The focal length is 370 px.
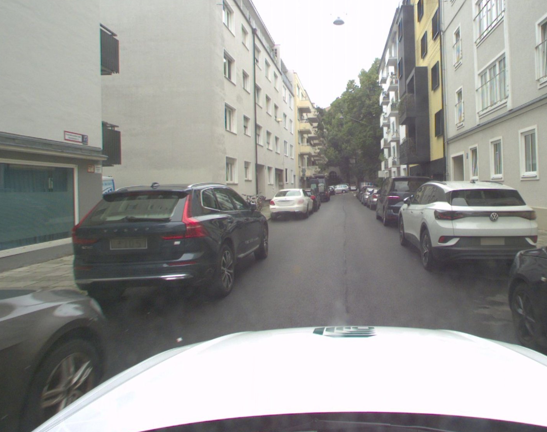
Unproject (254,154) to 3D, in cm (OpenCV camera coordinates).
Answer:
(-116, -414, 2588)

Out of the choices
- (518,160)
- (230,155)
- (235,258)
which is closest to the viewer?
(235,258)

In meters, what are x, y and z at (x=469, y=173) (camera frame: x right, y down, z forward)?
(8.86, -1.86, 15.64)

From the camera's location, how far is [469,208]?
5.58 meters

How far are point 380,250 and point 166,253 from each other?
5.19 metres

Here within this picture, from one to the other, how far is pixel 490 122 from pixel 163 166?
1462 cm

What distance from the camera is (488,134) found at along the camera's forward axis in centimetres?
1320

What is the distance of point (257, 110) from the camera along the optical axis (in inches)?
1045

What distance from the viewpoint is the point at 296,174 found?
44166 millimetres

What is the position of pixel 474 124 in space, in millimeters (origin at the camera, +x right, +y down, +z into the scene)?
(8592, -3830, 14619)

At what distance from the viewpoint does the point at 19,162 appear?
816 cm

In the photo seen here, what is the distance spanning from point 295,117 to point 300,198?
27970 millimetres

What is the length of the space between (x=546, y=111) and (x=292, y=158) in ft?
109

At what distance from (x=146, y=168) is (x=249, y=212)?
1296 centimetres

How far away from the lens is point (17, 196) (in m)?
8.21

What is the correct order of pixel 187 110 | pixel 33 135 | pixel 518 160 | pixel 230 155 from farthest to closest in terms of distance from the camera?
pixel 230 155 → pixel 187 110 → pixel 518 160 → pixel 33 135

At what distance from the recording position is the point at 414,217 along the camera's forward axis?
738cm

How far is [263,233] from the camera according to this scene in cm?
832

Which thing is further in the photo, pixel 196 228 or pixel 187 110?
pixel 187 110

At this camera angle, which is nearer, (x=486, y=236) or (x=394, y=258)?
(x=486, y=236)

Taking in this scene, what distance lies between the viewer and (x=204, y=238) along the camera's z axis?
509cm

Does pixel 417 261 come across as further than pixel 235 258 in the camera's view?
Yes

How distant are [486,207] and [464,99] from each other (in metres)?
12.6
